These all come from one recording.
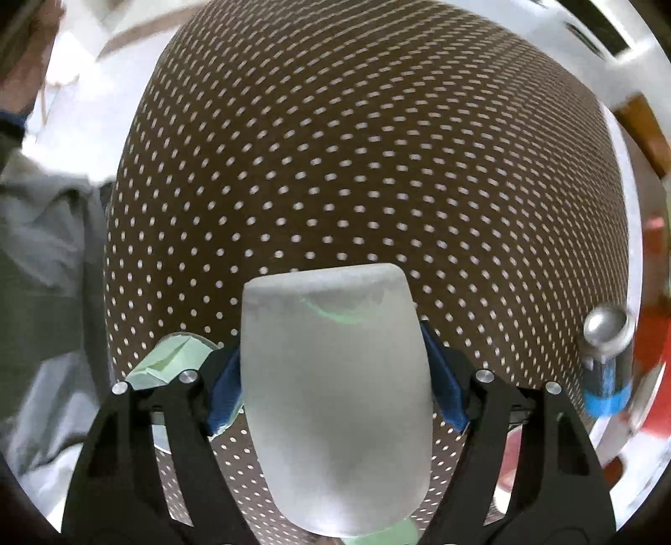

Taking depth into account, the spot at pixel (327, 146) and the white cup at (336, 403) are 122mm apart.
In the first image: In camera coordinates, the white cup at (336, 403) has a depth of 74mm.
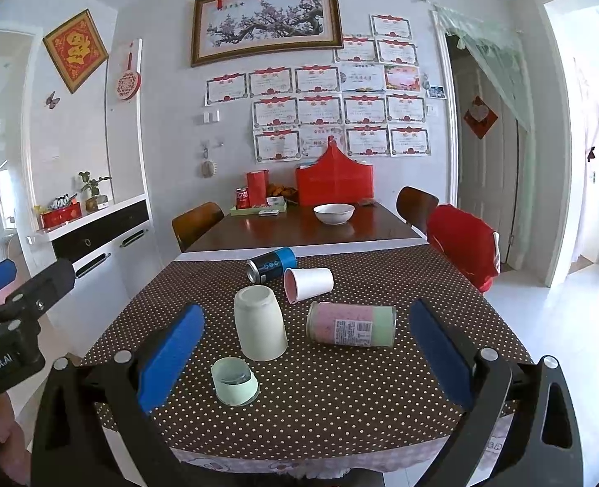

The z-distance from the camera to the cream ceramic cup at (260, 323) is 356mm.
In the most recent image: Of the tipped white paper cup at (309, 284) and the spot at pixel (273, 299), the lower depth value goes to the spot at pixel (273, 299).
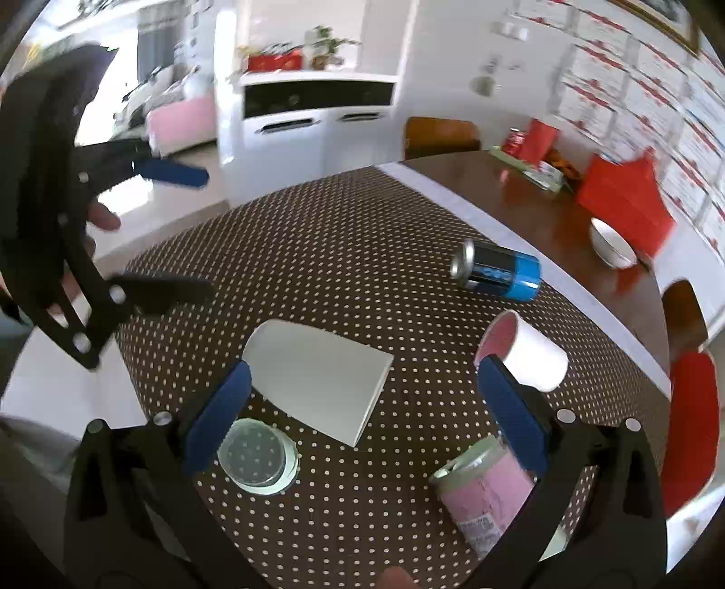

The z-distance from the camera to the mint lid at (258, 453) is 161mm.
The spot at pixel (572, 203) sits 752mm from the camera.
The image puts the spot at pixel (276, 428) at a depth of 213mm.
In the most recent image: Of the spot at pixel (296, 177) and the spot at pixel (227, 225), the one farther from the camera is the spot at pixel (296, 177).
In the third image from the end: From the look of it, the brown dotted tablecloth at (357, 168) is 132mm from the camera.
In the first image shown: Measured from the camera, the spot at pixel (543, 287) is 140mm away.
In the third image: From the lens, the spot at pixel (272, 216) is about 411mm away.
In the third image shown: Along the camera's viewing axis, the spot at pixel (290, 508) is 165mm out.
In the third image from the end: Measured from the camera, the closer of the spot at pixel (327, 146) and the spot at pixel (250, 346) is the spot at pixel (250, 346).
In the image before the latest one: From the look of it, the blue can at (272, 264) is 608mm from the camera.
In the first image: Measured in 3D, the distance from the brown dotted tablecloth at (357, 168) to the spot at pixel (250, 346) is 102mm.
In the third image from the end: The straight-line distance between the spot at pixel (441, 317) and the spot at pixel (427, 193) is 70mm.
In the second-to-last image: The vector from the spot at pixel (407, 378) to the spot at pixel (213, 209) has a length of 1280mm.
